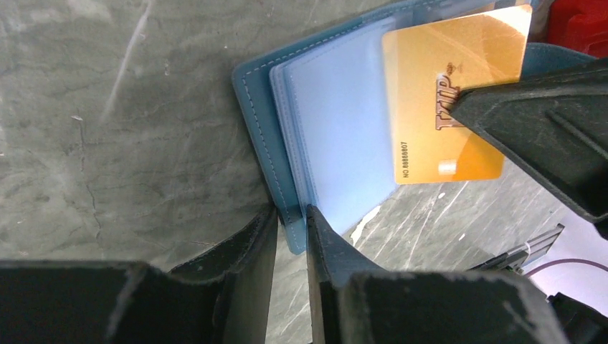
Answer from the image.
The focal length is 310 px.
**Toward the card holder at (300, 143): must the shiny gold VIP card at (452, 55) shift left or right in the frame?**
left

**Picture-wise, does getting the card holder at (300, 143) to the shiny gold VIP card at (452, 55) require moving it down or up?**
up

